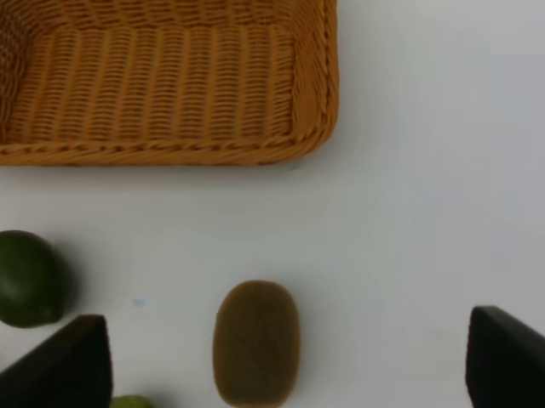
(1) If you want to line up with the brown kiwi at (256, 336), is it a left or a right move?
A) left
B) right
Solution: A
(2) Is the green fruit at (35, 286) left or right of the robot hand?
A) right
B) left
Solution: B
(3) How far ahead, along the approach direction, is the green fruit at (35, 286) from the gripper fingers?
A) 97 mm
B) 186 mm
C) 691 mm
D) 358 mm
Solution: B
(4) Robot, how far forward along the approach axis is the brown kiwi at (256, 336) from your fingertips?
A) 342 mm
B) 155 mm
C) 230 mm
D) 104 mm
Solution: B
